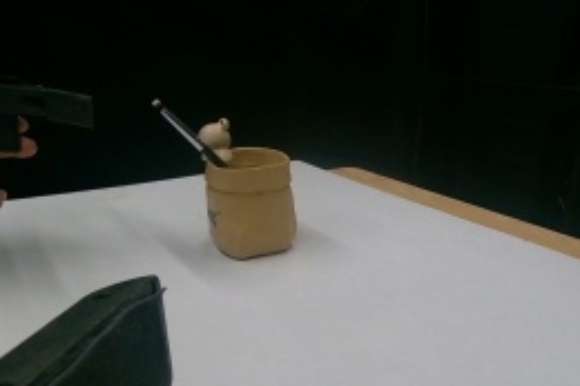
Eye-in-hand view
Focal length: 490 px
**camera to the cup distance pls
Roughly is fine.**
0.38 m.

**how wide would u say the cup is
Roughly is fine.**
0.07 m.

